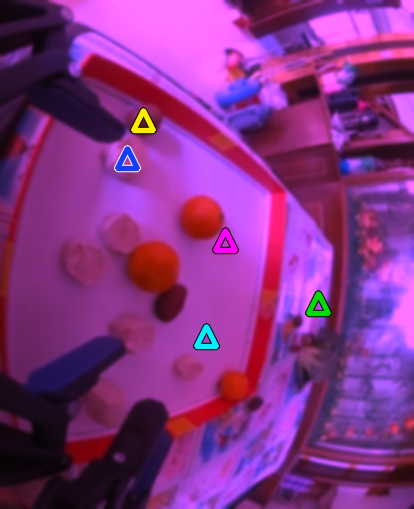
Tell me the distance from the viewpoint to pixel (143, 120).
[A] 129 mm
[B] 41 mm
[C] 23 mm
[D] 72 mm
[A]

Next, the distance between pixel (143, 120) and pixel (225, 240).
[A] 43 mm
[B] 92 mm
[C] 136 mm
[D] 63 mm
[C]

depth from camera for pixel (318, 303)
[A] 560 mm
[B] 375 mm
[A]

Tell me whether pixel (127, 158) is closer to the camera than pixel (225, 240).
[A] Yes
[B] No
[A]

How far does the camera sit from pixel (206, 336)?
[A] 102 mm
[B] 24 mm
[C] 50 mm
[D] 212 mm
[D]

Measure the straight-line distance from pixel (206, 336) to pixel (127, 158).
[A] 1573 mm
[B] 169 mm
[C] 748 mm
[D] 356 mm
[B]

